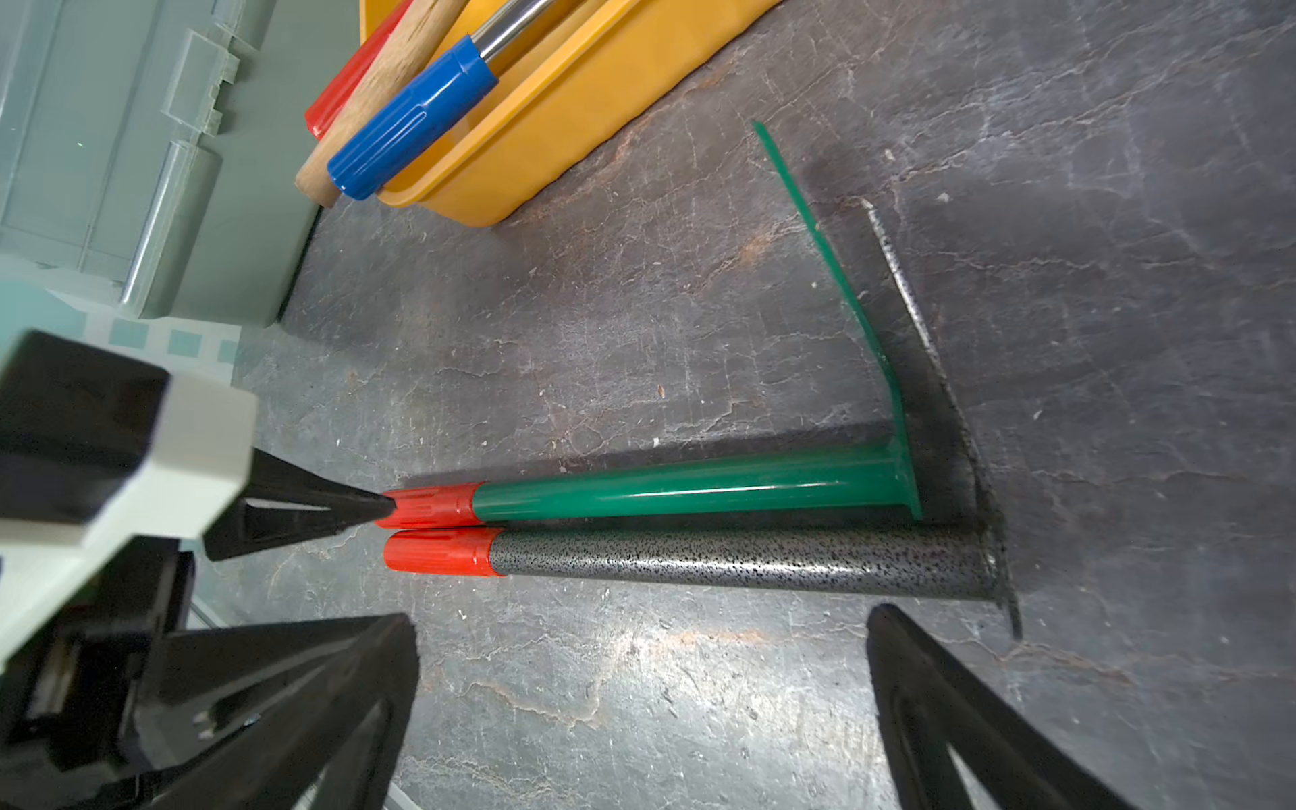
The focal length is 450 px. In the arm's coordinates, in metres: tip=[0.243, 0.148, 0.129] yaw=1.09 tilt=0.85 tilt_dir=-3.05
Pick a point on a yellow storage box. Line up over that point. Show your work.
Yellow storage box: at (560, 104)
Going straight down, the gripper lands at: (768, 585)
Error right in the picture ~ -0.086 m
Error up in the picture ~ 0.217 m
Picture right, in the arm's axes = (cos(yaw), sin(yaw)) = (cos(1.09), sin(1.09)) = (0.462, 0.887)
Picture up, in the arm's axes = (-sin(yaw), cos(yaw)) = (-0.887, 0.462)
Move = error right * picture right + error up * picture up = -0.086 * (0.462, 0.887) + 0.217 * (-0.887, 0.462) = (-0.232, 0.024) m
New position = tip + move = (0.243, 0.148) + (-0.232, 0.024) = (0.011, 0.172) m
Distance to move = sqrt((-0.232)**2 + 0.024**2) = 0.233 m
Lined up to begin with (within 0.02 m)? 0.233 >= 0.02, so no
